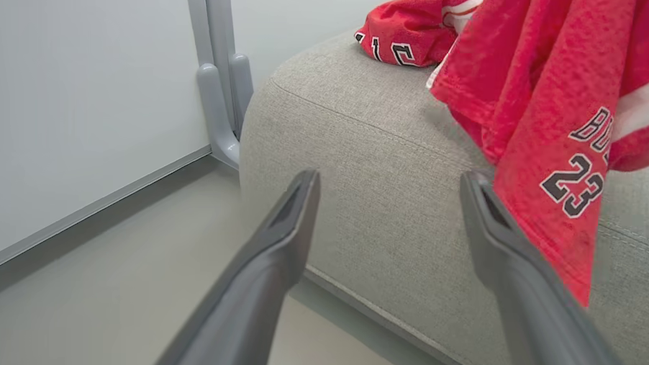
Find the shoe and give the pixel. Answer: I don't see the shoe anywhere in the frame.
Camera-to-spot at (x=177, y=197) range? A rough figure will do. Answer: 29 in
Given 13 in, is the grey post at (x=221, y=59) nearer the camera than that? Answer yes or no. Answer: no
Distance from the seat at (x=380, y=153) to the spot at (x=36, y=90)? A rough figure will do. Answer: 18 in
